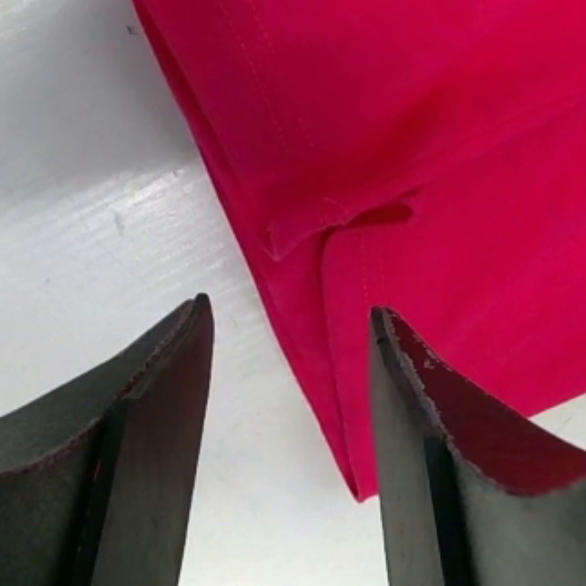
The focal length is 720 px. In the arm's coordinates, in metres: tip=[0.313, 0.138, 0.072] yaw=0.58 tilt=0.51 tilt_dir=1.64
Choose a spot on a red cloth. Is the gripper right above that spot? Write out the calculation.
Red cloth: at (535, 80)
Where the gripper would land: (245, 214)
Offset right in the image ≈ 0.087 m
Offset up in the image ≈ 0.033 m
Image right, in the arm's axes = (cos(yaw), sin(yaw)) = (cos(0.58), sin(0.58)) = (0.836, 0.548)
Image up, in the arm's axes = (-sin(yaw), cos(yaw)) = (-0.548, 0.836)
Move = offset right × image right + offset up × image up = 0.087 × (0.836, 0.548) + 0.033 × (-0.548, 0.836) = (0.055, 0.075) m
Goal = tip + move = (0.313, 0.138) + (0.055, 0.075) = (0.368, 0.213) m
Length of the move = √(0.055² + 0.075²) = 0.093 m
Lined up (within 0.02 m)? 0.093 ≥ 0.02, so no
